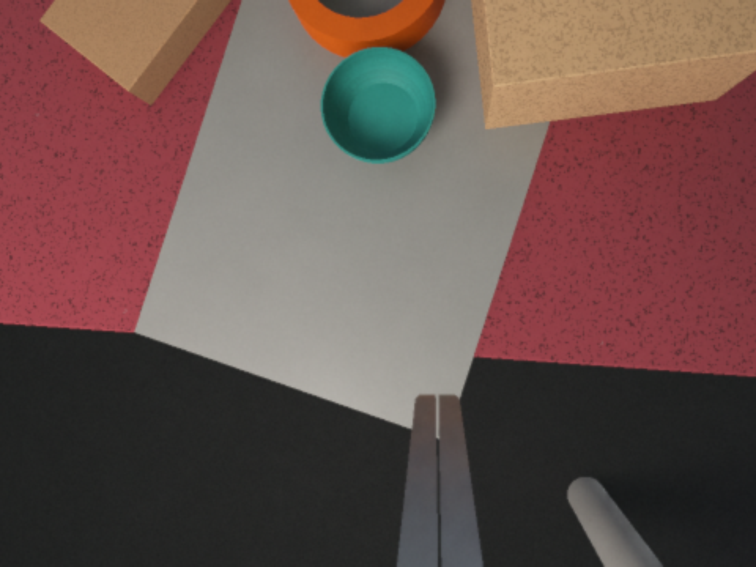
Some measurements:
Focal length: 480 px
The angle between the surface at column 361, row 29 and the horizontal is 0°.
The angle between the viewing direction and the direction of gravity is 9°.
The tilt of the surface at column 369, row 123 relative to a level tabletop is 0°.
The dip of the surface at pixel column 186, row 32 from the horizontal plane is 90°.
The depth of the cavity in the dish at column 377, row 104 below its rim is 22 mm.
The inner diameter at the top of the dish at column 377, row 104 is 68 mm.
